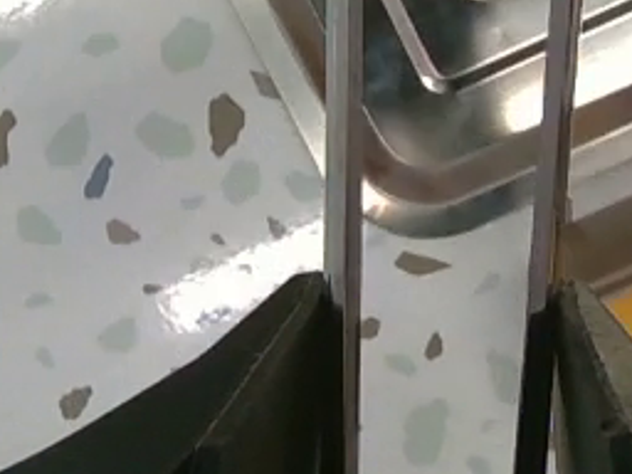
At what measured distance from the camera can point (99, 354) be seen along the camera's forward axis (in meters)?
0.356

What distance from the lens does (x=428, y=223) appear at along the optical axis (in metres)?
0.311

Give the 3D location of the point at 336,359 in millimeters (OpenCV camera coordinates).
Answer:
(3, 17, 141)

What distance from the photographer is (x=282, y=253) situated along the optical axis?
333 mm

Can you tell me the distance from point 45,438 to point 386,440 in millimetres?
121

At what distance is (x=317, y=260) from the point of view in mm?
333

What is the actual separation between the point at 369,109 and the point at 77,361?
0.137 meters

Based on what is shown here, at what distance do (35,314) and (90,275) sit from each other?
0.081ft

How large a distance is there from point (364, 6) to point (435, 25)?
0.023m

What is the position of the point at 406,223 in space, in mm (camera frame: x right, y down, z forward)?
(29, -4, 312)

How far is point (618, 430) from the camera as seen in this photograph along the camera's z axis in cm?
8.6

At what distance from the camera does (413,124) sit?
31.0cm

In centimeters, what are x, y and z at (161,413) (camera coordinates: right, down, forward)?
(-1.4, 1.6, 9.7)

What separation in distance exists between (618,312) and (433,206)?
0.067 metres

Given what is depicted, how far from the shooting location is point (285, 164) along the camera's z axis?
1.057 feet

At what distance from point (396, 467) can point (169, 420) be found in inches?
10.79

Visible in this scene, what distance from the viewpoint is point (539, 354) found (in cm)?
13.8

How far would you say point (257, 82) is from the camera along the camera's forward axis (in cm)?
31.3

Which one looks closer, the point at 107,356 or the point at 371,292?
the point at 371,292
